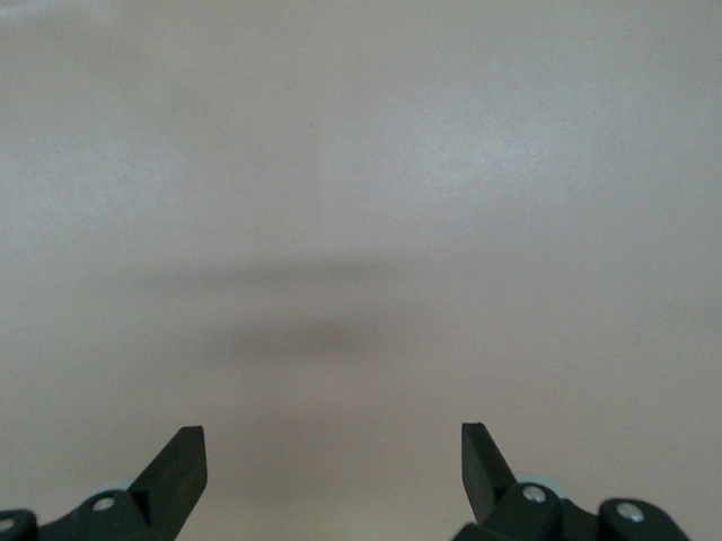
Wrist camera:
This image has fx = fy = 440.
Operator: I need the depth offset of point x=5, y=318 relative to point x=517, y=269, please.
Robot: About 86 millimetres.
Operator: What is the depth value of point x=350, y=441?
Robot: About 614 millimetres.
Operator: distance between point x=350, y=441 and point x=316, y=435?
Robot: About 49 millimetres.
Operator: Roughly how far is point x=517, y=269 from point x=586, y=318 in the actual scene?
Robot: About 109 millimetres.
Operator: please estimate depth for point x=676, y=497
Robot: About 578 millimetres.
Operator: how about point x=316, y=435, is it farther than 800 millimetres from the camera
Write 1 for yes and 0 for no.
Robot: 0
Operator: I want to know how far point x=676, y=497 is from point x=5, y=318.
Robot: About 980 millimetres.
